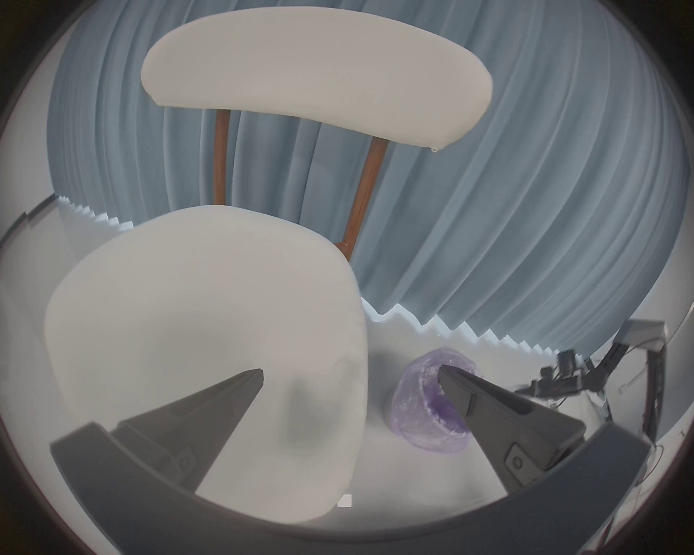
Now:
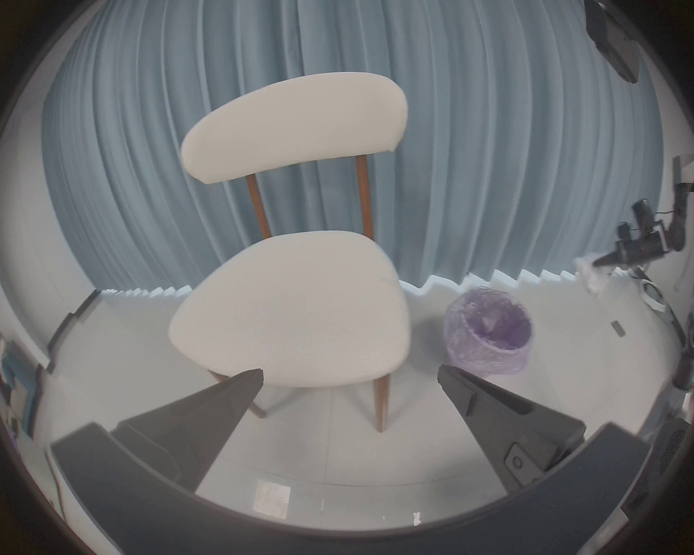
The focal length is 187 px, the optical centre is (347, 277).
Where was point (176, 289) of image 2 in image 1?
[120, 222]
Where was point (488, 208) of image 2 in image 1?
[483, 260]
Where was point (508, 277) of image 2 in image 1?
[472, 332]
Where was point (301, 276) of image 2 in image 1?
[219, 296]
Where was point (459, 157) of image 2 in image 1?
[482, 197]
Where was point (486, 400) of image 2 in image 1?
on the gripper
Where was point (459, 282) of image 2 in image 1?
[423, 322]
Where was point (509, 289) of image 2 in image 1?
[467, 344]
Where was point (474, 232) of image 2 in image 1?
[461, 280]
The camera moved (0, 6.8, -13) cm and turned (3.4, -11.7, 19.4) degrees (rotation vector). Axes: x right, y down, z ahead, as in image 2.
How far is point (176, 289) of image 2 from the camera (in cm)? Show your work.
In image 1: (120, 222)
Lens distortion: too large to triangulate
Estimated depth ≈ 99.4 cm
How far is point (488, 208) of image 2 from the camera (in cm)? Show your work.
In image 1: (483, 260)
Lens distortion: too large to triangulate
Estimated depth ≈ 64.8 cm
